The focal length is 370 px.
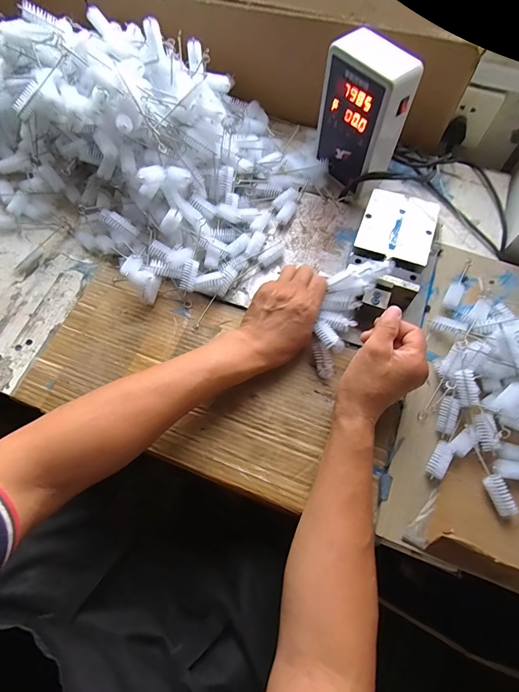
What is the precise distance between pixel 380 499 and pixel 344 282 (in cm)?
25.0

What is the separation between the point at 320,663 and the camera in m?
0.30

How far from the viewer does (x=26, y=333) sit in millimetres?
493

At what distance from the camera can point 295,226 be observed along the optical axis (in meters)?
0.55

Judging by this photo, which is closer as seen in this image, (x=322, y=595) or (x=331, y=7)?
(x=322, y=595)

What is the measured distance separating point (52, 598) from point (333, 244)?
0.59 meters

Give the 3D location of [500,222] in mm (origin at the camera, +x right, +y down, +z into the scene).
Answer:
(373, -191, 566)

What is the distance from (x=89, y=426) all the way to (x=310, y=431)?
24.1 cm

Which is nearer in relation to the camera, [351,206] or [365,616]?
[365,616]

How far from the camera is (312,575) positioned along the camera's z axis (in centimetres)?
33.4

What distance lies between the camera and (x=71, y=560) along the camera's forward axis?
1.561 feet

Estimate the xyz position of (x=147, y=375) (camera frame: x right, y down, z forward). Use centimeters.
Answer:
(-11.2, 3.0, 36.9)

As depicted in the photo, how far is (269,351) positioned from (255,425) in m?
0.09

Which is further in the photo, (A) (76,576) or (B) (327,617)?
(A) (76,576)

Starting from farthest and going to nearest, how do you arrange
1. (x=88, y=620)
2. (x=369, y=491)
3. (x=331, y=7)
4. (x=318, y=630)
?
(x=331, y=7) > (x=88, y=620) > (x=369, y=491) > (x=318, y=630)

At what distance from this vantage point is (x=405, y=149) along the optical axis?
0.57m

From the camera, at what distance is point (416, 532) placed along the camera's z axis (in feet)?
1.26

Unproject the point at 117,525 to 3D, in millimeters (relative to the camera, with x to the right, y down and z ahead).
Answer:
(-196, 248, 505)

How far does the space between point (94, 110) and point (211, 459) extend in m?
0.45

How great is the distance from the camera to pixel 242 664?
1.373 feet

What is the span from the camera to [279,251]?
52.3cm

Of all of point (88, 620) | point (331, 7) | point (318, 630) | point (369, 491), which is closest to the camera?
point (318, 630)

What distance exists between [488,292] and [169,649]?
582 millimetres
